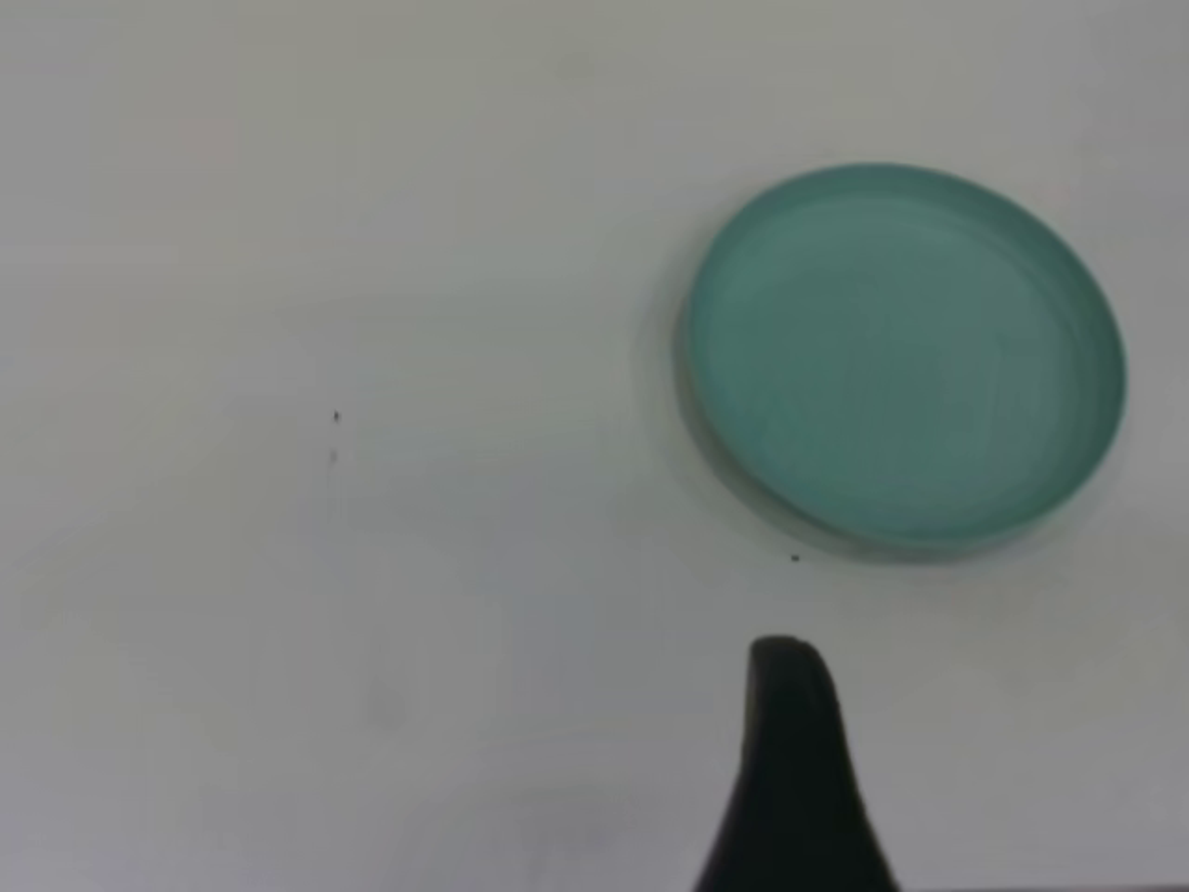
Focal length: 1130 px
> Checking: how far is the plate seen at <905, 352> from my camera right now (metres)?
0.525 m or so.
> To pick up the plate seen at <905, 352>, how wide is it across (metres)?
0.194 m
